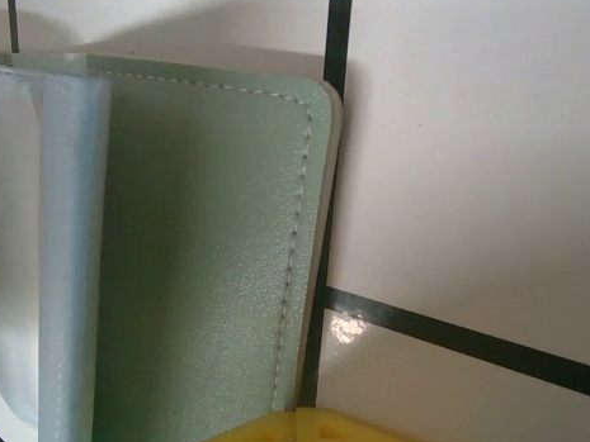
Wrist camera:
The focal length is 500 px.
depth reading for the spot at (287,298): 8.4 cm
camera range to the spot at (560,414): 6.4 cm
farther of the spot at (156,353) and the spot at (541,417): The spot at (156,353)
